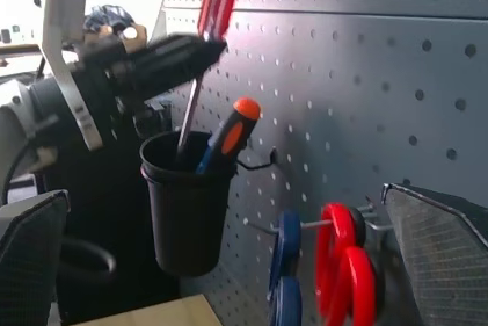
[request] To push the black cup at (x=195, y=246) toward the blue tape at (x=288, y=303), which side of the black cup at (x=195, y=246) does my hand go on, left or right, from the camera's view?
[reply] Left
[request] For which would a laser rangefinder at the camera measure a shorter light flight time: the blue tape at (x=288, y=303) or the black cup at (x=195, y=246)?
[reply] The blue tape
[request] From the viewpoint of someone looking back toward the camera, is the black cup at (x=195, y=246) left of the blue tape at (x=288, y=303)?
[reply] No
